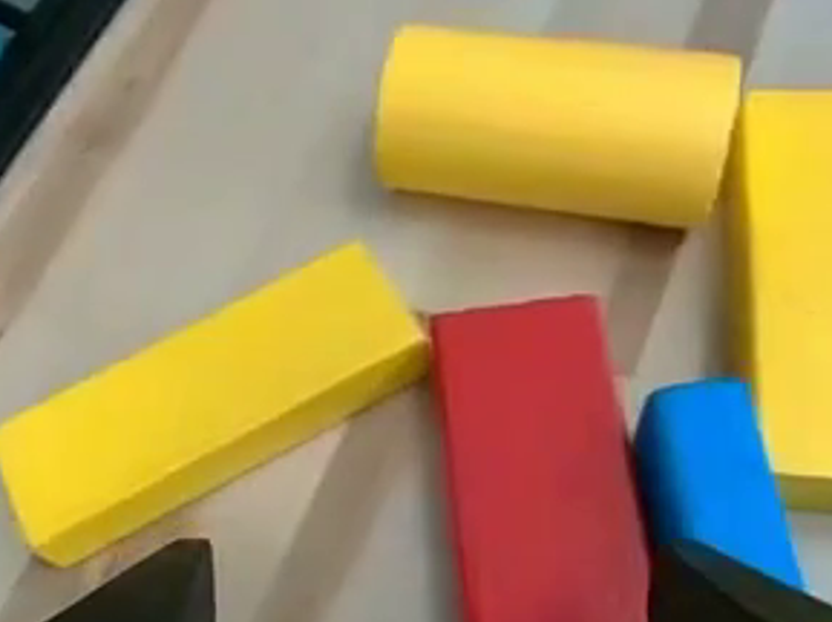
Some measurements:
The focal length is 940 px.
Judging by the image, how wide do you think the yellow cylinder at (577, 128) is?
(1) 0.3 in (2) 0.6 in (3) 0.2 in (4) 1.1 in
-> 4
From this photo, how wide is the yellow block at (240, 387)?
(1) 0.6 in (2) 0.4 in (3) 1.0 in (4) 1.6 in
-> 3
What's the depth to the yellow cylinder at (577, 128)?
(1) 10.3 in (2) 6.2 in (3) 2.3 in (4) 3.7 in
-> 2
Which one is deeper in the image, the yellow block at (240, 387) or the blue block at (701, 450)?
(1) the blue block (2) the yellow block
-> 2
